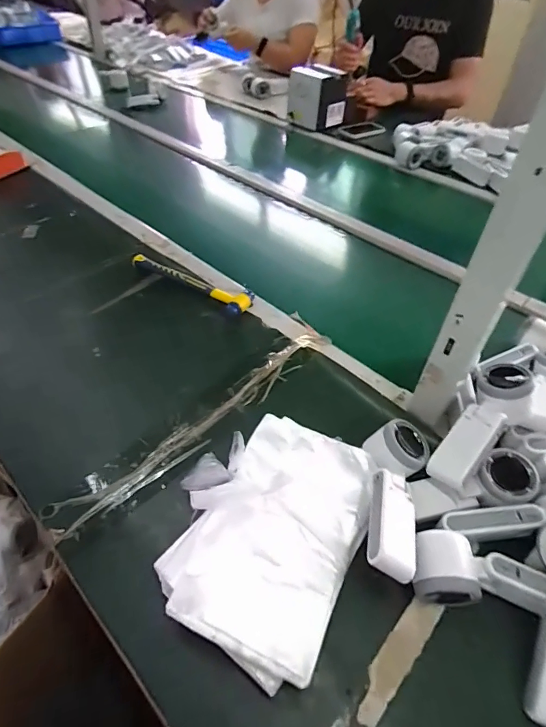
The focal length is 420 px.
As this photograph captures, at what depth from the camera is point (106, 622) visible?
1.352ft

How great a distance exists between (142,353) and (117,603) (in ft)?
1.173

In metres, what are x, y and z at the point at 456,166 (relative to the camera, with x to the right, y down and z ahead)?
(0.471, -0.506, 1.078)

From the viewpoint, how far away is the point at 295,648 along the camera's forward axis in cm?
36.3

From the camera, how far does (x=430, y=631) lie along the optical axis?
41.2 cm

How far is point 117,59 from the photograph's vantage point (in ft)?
5.484

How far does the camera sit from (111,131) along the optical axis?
4.438 ft

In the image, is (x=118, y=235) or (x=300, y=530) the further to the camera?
(x=118, y=235)

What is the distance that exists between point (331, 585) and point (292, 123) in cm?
129.3

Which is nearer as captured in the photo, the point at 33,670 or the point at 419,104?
the point at 33,670

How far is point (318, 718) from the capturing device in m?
0.369

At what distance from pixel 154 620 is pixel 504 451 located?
39.7cm

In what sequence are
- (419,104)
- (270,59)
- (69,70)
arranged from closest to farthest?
(419,104), (270,59), (69,70)

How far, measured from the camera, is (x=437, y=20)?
52.32 inches

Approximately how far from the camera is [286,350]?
0.640 m

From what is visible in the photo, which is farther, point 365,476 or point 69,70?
point 69,70

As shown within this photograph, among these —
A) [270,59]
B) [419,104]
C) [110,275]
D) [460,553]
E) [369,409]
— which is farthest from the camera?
[270,59]

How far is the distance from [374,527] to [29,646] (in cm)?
59.2

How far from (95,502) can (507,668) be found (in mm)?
430

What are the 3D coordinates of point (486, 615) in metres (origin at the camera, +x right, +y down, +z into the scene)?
(0.201, 0.237, 0.416)

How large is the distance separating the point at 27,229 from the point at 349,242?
5.475 feet

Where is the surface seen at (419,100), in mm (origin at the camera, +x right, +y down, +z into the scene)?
(472, -847, 1339)

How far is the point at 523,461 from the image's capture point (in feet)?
1.540
